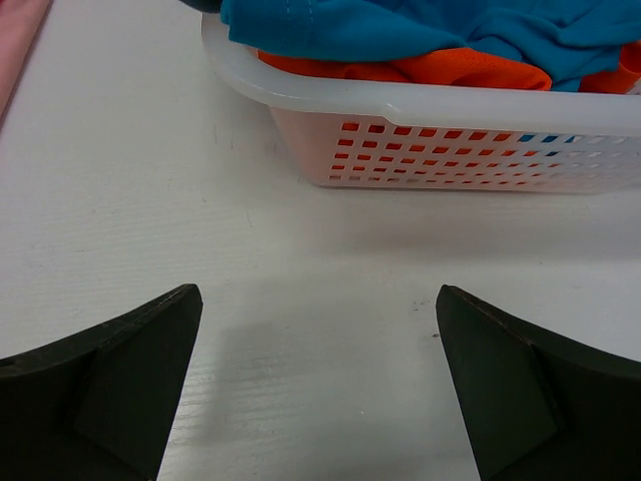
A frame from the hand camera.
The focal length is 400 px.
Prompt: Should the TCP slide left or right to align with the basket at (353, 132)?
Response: Right

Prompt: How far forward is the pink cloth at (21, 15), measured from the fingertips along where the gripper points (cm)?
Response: 21.0 cm

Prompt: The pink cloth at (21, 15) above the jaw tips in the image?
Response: Yes

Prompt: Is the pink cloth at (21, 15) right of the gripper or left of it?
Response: Left

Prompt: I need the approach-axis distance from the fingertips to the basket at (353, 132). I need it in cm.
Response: 5.6 cm

